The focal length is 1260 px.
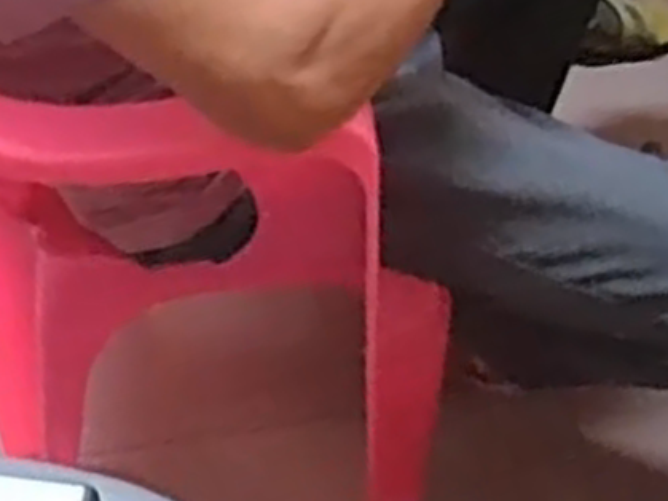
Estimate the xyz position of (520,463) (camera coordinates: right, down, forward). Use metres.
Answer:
(0.169, 0.193, 1.146)

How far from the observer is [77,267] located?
3.160ft

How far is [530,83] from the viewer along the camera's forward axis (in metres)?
1.269

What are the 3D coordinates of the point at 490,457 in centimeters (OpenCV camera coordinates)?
(14.2, 18.7, 114.6)

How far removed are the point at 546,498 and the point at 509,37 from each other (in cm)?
43.7

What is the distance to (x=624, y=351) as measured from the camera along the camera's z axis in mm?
913

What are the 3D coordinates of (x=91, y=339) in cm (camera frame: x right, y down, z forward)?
(-19.2, 7.0, 100.0)

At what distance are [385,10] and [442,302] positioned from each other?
30.5cm

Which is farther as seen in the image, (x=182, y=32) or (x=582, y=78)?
(x=582, y=78)

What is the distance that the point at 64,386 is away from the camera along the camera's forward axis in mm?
1014

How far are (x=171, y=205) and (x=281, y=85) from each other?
191mm

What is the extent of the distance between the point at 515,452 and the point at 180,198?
46.9 centimetres

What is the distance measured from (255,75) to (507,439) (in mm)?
591

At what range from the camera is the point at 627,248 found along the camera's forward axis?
81.1 centimetres

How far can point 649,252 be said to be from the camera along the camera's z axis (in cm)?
81.2

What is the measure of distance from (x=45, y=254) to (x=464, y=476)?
0.430m

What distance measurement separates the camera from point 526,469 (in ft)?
3.747

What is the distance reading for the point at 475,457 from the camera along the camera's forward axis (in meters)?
1.144

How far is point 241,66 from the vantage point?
2.168 ft
